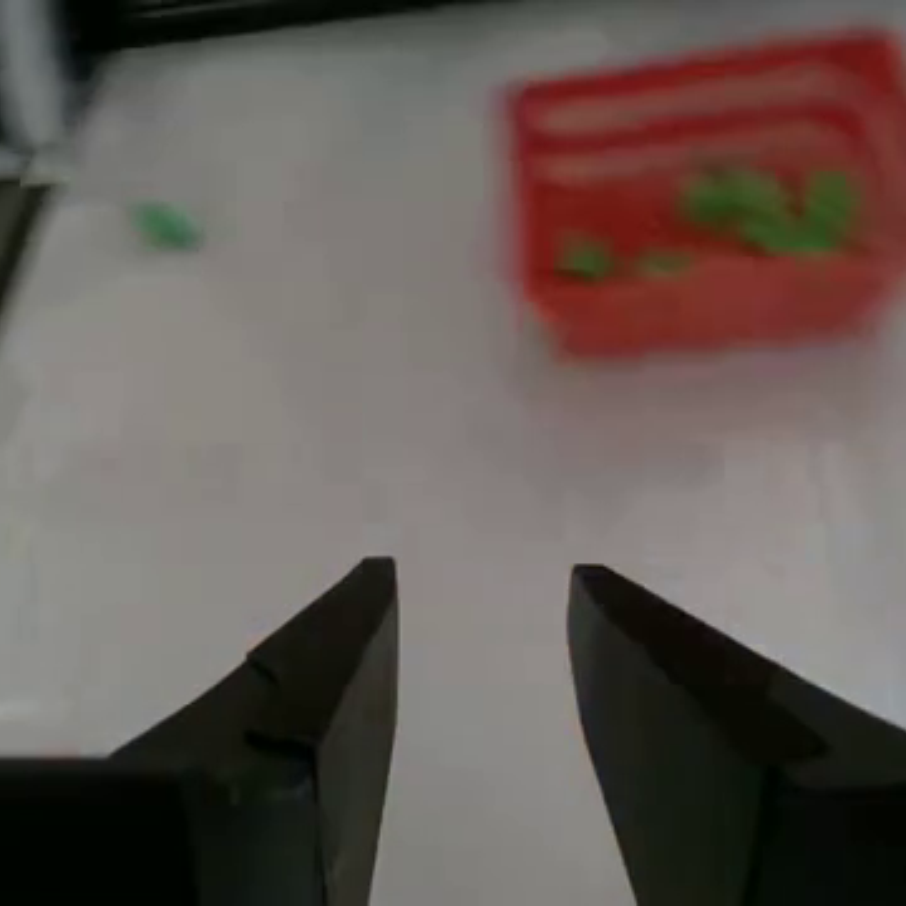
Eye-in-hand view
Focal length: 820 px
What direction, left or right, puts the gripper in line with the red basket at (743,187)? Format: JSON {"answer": "right"}
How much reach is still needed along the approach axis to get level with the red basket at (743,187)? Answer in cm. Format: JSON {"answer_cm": 26.9}
